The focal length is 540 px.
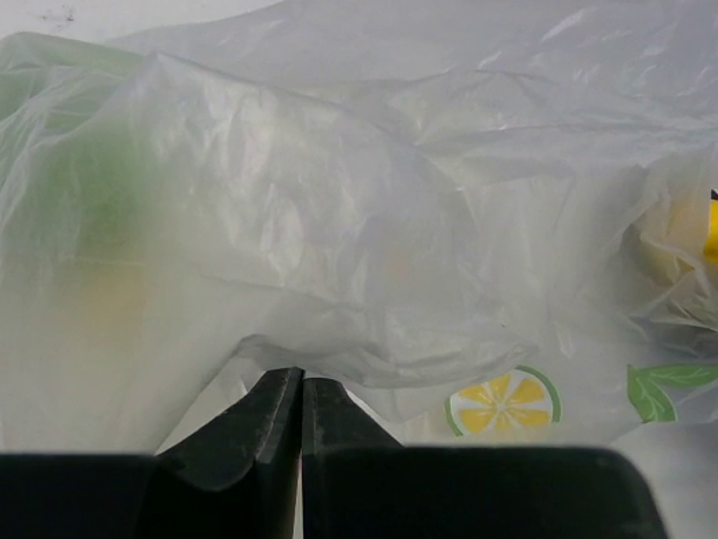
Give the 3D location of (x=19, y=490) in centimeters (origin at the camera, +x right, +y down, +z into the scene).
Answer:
(-2.0, 1.3, 3.0)

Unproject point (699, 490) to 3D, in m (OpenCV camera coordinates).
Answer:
(0.269, 0.174, 0.428)

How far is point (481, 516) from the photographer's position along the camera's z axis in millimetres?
31

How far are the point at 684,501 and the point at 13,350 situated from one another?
47.0 centimetres

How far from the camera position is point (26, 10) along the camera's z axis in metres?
0.310

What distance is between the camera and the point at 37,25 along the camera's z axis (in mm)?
309

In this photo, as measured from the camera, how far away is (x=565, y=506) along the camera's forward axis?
0.104 ft

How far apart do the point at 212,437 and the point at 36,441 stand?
7.86 inches

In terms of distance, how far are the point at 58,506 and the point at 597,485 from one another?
0.108 feet

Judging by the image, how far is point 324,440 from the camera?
3.24 inches

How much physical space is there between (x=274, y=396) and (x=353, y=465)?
7.3 cm

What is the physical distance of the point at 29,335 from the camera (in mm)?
252

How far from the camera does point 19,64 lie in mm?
288

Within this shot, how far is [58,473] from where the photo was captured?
0.031m

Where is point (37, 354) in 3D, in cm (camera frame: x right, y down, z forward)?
(-15.6, 4.1, 24.9)

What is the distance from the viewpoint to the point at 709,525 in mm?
418
